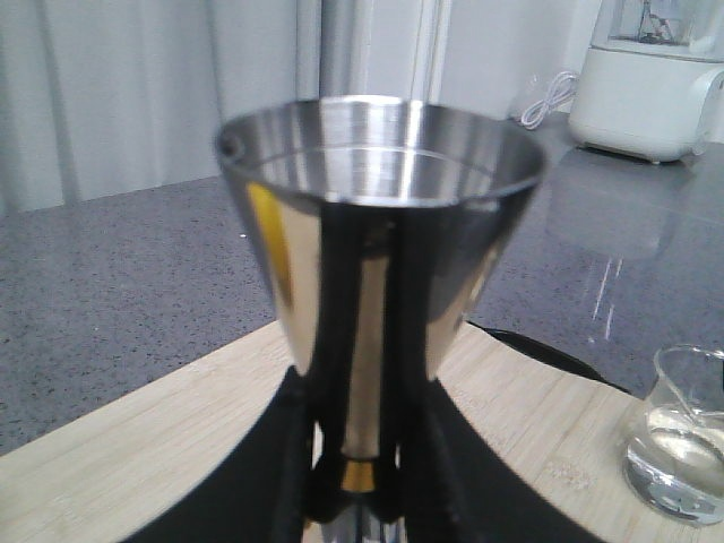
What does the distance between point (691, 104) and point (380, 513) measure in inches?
37.08

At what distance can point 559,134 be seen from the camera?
3.497 ft

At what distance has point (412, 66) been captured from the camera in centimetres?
87.7

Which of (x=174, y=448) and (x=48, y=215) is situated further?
(x=48, y=215)

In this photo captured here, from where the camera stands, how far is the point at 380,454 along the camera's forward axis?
0.086 metres

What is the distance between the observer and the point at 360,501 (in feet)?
0.294

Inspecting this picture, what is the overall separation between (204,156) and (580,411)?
1.656ft

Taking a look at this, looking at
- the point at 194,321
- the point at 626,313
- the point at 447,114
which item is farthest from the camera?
the point at 626,313

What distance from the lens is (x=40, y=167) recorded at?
54.3 centimetres

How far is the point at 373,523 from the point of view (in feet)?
0.297

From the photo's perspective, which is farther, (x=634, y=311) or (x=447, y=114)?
(x=634, y=311)

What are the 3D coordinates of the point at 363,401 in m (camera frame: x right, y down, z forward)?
(0.000, 0.024, 0.089)

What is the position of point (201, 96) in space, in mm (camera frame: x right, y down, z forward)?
(-179, -169, 626)

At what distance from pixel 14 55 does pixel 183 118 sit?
0.164 meters

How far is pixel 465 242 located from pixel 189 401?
0.806 ft

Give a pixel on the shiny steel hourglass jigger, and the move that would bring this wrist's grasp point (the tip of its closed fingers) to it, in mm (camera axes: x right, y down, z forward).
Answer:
[379,284], offset (3, -28, -44)

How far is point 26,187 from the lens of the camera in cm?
53.8

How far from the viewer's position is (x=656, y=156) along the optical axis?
89.4 centimetres
